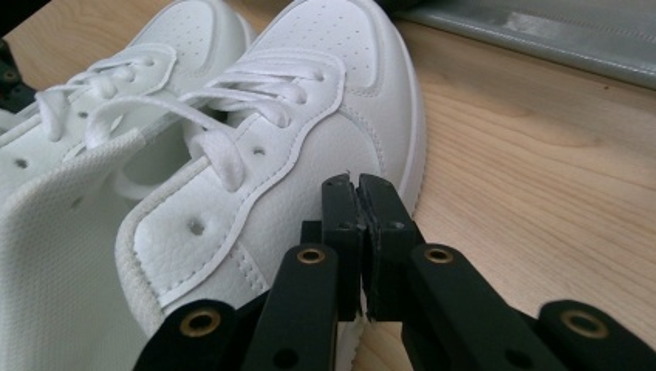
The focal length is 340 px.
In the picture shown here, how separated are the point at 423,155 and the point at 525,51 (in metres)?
0.09

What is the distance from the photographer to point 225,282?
82 millimetres

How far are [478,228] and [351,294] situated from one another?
101 mm

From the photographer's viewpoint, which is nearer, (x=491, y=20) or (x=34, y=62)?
(x=491, y=20)

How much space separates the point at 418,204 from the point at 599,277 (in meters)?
0.08

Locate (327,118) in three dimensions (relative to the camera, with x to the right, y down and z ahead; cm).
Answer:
(0.0, -2.4, 11.9)

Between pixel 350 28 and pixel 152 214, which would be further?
pixel 350 28

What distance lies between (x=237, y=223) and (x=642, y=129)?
18.9 centimetres

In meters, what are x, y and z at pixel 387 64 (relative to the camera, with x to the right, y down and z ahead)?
(0.029, -0.058, 0.161)

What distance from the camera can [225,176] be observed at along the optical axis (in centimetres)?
9.2

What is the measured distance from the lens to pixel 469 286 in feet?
0.20

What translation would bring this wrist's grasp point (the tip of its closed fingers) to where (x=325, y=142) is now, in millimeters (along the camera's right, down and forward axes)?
(-9, -21, 1)

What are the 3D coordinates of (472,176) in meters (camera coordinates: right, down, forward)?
(0.073, -0.004, 0.169)

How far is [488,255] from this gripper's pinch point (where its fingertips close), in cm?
7.7

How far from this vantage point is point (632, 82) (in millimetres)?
168

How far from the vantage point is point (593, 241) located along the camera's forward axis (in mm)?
141

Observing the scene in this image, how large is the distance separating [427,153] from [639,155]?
0.305ft

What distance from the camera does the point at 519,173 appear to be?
0.535 ft

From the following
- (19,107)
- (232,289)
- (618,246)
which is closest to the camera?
(232,289)

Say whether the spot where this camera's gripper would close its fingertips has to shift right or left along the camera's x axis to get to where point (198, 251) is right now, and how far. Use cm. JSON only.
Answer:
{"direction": "left", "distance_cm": 4.0}

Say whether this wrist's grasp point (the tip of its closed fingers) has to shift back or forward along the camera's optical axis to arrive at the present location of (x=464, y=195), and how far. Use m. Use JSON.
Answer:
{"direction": "forward", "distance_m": 0.053}

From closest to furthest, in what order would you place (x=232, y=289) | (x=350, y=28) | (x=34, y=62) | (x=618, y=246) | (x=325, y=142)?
(x=232, y=289) < (x=325, y=142) < (x=618, y=246) < (x=350, y=28) < (x=34, y=62)

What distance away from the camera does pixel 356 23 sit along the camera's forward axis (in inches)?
6.73

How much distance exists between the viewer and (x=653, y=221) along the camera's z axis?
5.45 inches

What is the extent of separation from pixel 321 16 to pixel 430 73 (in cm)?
7.6

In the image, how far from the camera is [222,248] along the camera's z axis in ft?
0.28

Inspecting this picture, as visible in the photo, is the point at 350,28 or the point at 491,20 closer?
the point at 350,28
